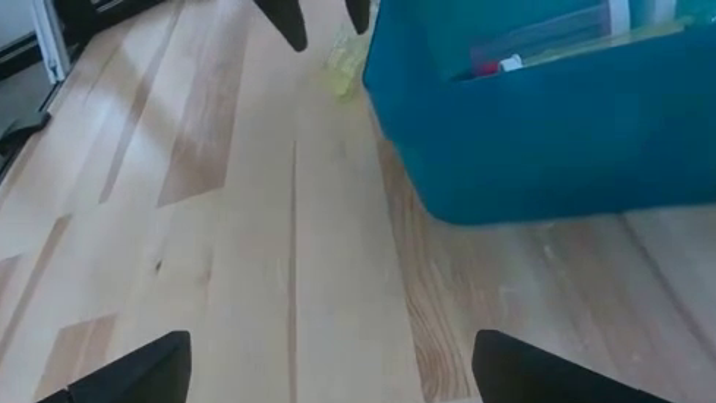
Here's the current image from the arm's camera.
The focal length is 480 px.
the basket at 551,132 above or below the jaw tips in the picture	Above.
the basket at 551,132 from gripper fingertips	9.7 centimetres.
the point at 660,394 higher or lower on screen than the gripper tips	Lower.
